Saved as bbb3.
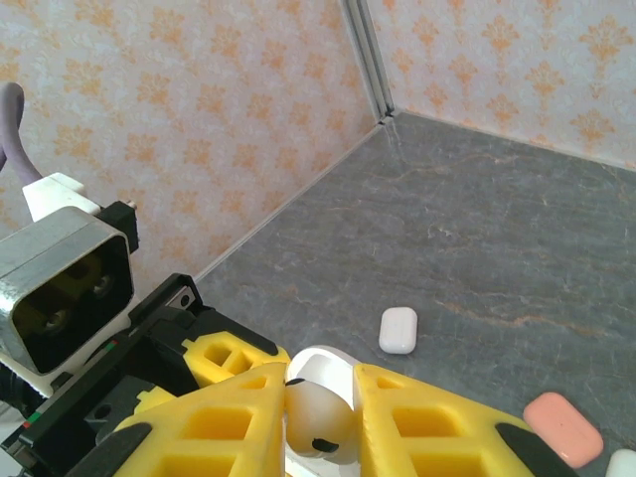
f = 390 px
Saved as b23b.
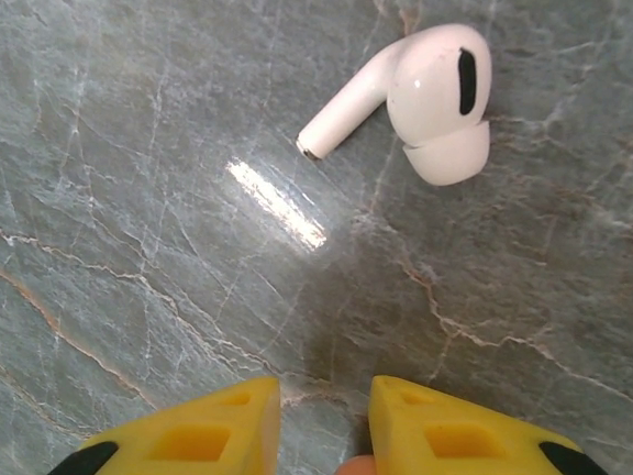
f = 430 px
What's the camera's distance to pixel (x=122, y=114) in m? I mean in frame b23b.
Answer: 0.095 m
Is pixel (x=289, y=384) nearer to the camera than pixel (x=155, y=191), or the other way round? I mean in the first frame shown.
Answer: Pixel (x=289, y=384)
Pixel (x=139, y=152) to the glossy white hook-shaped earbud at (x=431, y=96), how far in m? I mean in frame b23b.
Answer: 0.068 m
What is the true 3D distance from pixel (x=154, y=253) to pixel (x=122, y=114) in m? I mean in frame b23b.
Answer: 0.033 m
